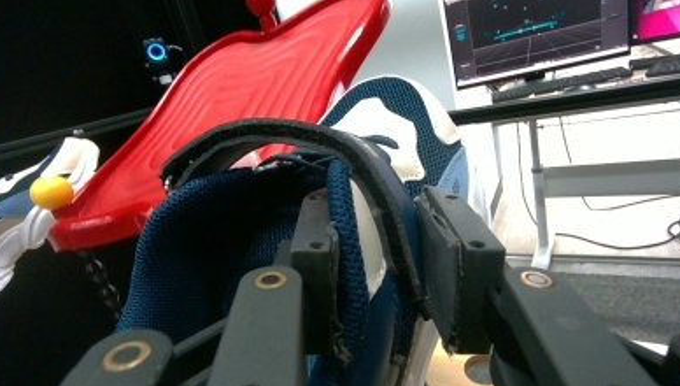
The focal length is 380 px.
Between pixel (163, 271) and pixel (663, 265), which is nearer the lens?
pixel (163, 271)
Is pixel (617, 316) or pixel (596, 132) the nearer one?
pixel (617, 316)
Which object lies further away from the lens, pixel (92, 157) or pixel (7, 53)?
pixel (7, 53)
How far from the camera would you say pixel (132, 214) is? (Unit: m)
0.288 m
